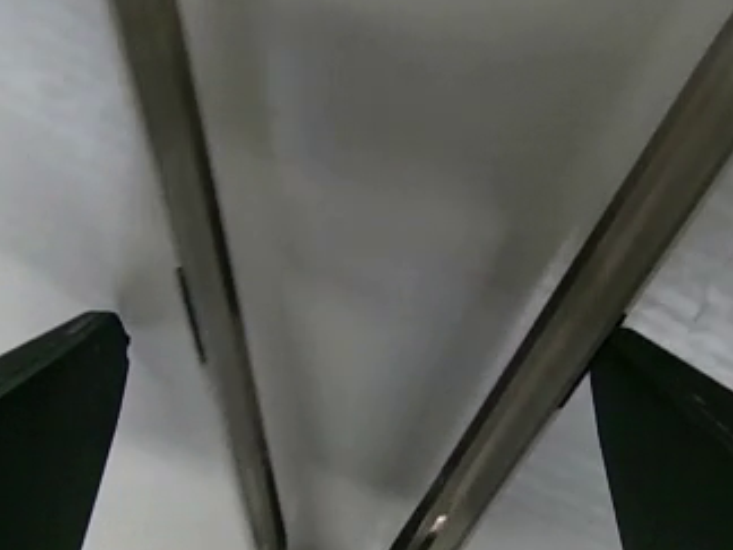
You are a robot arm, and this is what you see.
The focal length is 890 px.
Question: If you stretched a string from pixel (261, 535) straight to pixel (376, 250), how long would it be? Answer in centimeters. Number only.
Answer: 7.2

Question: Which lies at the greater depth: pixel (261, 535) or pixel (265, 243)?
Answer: pixel (261, 535)

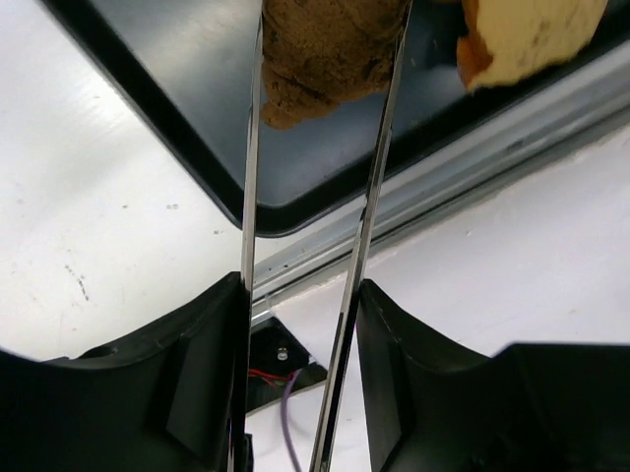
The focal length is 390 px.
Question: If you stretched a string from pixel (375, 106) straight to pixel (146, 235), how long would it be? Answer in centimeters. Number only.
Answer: 21.0

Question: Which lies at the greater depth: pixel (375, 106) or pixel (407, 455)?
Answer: pixel (375, 106)

